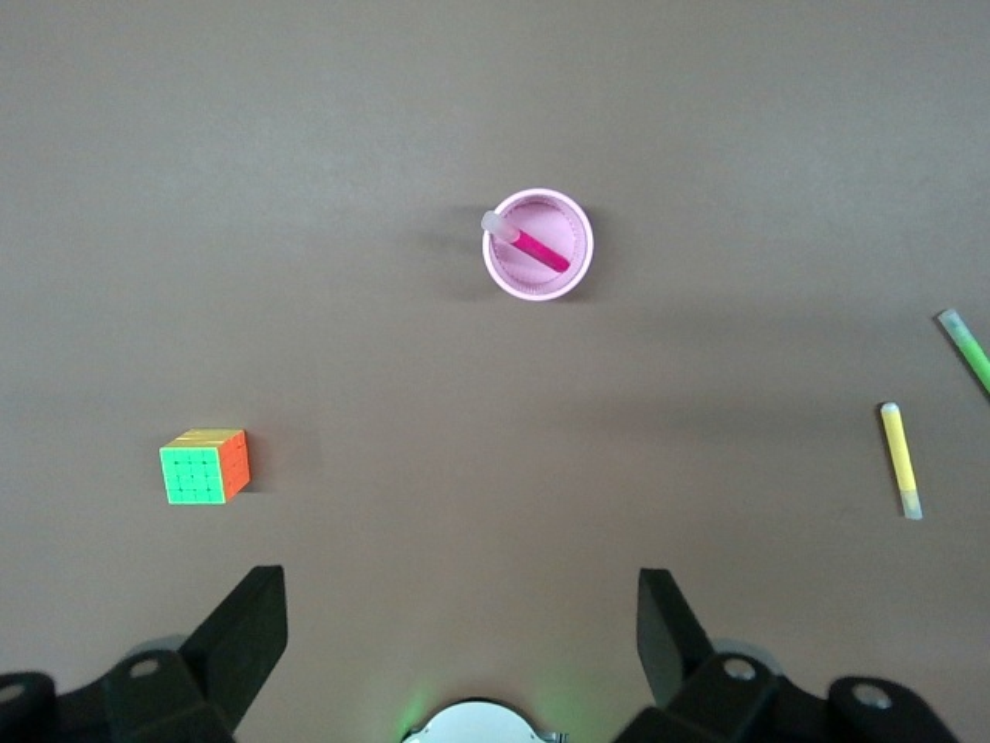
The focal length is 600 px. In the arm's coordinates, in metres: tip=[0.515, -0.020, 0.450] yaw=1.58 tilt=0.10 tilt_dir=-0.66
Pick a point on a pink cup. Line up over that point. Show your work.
Pink cup: at (573, 273)
Where the gripper would land: (516, 365)
Offset right in the picture: about 0.053 m
Offset up in the picture: about 0.092 m
Picture right, in the arm's axes = (cos(yaw), sin(yaw)) = (cos(1.58), sin(1.58)) = (-0.009, 1.000)
Picture up, in the arm's axes = (-sin(yaw), cos(yaw)) = (-1.000, -0.009)
Move = offset right * picture right + offset up * picture up = 0.053 * (-0.009, 1.000) + 0.092 * (-1.000, -0.009) = (-0.092, 0.052) m
Goal = tip + move = (0.515, -0.020) + (-0.092, 0.052) = (0.423, 0.032) m
Length of the move = sqrt((-0.092)^2 + 0.052^2) = 0.106 m
Lined up already (within 0.02 m)? 0.106 >= 0.02, so no
